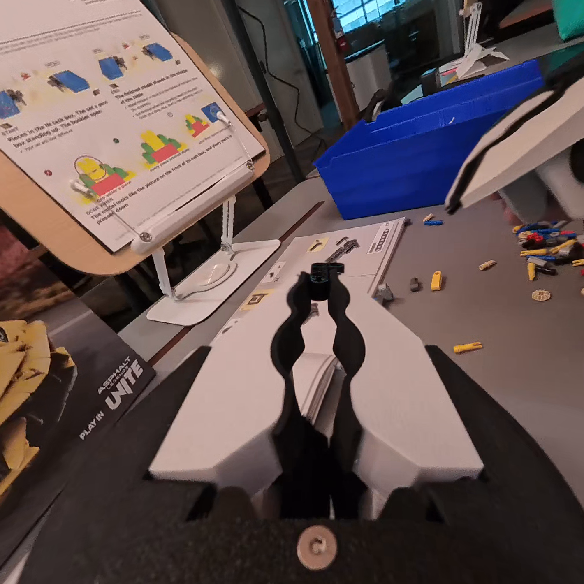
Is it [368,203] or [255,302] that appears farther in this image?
[368,203]

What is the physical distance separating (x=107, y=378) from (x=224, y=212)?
0.314 metres

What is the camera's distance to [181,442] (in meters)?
0.070

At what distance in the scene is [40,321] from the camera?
1.096 ft

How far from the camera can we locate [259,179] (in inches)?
101.57

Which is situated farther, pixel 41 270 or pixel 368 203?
pixel 368 203

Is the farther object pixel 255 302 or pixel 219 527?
pixel 255 302

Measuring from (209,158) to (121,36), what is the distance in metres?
0.178

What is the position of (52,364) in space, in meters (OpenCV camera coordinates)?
(-0.224, 0.071, 0.334)

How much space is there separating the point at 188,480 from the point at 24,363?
13.24 inches

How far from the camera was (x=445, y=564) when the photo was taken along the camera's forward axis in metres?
0.043

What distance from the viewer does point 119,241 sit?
1.331ft

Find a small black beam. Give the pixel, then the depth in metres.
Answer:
(325, 271), 0.141 metres

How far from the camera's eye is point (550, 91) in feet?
0.595

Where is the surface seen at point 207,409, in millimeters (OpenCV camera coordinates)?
(-19, 27, 77)

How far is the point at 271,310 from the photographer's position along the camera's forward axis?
11.2 centimetres

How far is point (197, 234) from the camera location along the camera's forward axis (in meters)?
3.280

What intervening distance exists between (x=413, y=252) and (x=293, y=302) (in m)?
0.316
